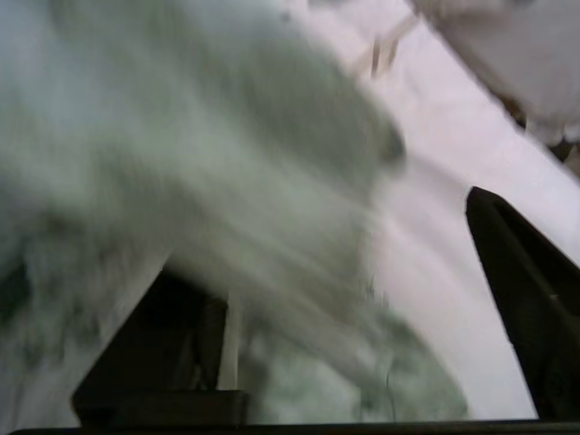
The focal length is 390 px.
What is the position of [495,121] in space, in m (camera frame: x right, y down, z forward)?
(0.215, -0.100, 0.395)

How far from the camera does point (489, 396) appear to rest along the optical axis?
0.948 ft

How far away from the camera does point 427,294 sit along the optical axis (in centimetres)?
31.0

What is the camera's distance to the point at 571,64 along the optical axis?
2.145 feet

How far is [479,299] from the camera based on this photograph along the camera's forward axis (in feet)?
1.055

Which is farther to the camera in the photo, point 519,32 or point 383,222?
point 519,32

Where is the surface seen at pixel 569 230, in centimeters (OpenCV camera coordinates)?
(28.1, 1.3, 37.3)

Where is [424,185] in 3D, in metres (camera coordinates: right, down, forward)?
(0.119, -0.028, 0.339)

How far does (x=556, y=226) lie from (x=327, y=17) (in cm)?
30.0

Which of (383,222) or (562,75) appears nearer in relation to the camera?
(383,222)

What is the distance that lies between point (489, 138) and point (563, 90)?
45.9 centimetres

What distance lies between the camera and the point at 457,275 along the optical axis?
32.4cm

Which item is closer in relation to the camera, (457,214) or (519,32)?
(457,214)

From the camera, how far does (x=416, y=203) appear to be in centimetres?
33.3

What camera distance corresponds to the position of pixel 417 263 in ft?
1.041

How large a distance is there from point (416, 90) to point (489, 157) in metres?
0.096

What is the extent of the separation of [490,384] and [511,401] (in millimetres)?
21

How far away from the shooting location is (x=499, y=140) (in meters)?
0.383

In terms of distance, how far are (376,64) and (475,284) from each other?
22.3 centimetres

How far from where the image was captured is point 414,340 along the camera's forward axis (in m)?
0.286

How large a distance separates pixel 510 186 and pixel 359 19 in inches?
8.62
